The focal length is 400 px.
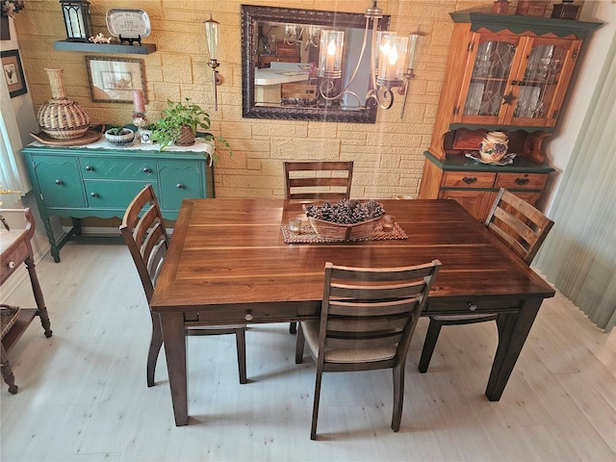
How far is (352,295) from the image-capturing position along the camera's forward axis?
1395mm

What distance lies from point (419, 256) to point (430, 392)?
75 cm

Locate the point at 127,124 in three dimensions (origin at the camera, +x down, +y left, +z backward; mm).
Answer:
(-804, 1364, -2998)

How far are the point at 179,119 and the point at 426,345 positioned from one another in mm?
2134

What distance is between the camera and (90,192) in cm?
275

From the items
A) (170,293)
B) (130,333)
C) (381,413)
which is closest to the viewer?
(170,293)

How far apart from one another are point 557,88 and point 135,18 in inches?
117

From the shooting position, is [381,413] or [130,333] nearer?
[381,413]

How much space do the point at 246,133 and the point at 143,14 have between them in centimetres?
102

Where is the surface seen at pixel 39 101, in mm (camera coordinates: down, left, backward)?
(-931, 1928, -2854)

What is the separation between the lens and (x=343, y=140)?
125 inches

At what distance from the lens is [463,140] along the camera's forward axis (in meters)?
3.29

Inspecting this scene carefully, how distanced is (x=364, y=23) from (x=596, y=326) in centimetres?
256

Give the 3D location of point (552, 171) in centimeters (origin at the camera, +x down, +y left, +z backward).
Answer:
(-45, -187, -303)

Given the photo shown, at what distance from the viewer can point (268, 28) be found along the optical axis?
277 cm

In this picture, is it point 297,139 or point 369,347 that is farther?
point 297,139

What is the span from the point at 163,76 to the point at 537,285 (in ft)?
8.91

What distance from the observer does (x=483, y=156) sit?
306 cm

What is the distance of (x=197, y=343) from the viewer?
2.27 meters

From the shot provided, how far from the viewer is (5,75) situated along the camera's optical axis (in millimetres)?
2486

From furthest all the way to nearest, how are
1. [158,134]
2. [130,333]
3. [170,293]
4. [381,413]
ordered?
[158,134]
[130,333]
[381,413]
[170,293]

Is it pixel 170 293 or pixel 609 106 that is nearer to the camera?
pixel 170 293

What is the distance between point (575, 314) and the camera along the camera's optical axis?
267 cm
